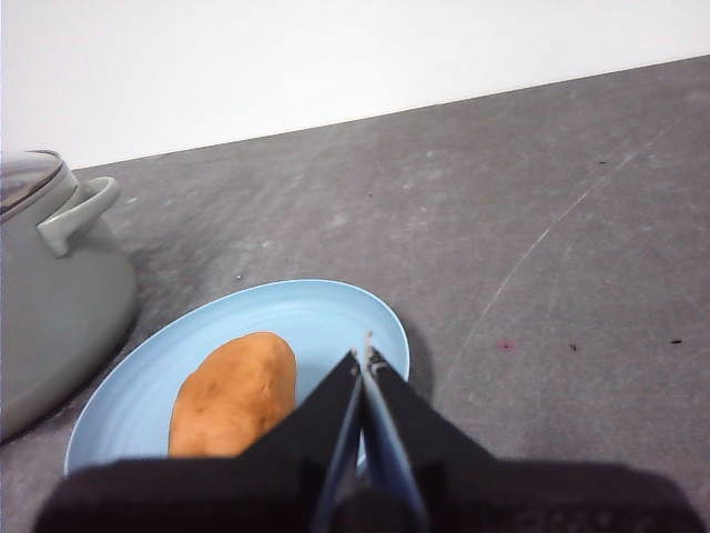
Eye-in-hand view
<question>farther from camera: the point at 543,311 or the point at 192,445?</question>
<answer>The point at 543,311</answer>
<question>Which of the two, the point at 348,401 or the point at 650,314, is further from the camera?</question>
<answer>The point at 650,314</answer>
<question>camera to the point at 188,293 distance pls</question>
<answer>17.5 inches</answer>
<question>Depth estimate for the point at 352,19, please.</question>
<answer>27.5 inches</answer>
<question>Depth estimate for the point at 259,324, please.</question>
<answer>14.3 inches</answer>
